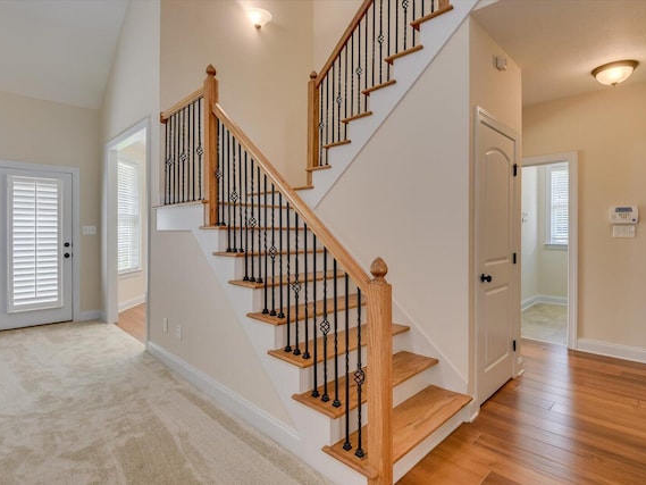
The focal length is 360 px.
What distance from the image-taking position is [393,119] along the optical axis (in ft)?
9.26

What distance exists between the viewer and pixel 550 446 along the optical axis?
2.13 meters

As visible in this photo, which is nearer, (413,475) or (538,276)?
(413,475)

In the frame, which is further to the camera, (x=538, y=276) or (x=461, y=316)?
(x=538, y=276)

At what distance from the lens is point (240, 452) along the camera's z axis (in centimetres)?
213

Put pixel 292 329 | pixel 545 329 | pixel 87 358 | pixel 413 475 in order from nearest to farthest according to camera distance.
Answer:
1. pixel 413 475
2. pixel 292 329
3. pixel 87 358
4. pixel 545 329

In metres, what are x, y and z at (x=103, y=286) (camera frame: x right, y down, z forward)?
(-3.12, 0.63, 5.17)

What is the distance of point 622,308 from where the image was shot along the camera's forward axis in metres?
3.58

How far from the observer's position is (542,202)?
6.64 metres

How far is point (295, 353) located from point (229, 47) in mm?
3643

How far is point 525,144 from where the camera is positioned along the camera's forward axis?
13.8 ft

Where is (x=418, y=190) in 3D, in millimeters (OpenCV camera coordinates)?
(727, -397, 2676)

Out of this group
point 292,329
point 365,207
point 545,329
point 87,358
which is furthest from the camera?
point 545,329

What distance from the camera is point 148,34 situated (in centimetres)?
382

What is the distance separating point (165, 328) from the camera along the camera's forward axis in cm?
356

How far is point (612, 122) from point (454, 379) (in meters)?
3.26

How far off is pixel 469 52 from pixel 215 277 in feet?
8.06

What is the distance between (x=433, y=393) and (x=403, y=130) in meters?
1.97

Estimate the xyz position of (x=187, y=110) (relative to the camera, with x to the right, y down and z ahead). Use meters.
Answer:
(-1.25, -1.22, 3.34)

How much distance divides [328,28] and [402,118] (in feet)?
9.58

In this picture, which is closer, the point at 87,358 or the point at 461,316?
the point at 461,316

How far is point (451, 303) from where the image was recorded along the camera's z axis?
251 cm

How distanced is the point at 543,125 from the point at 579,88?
0.52 meters
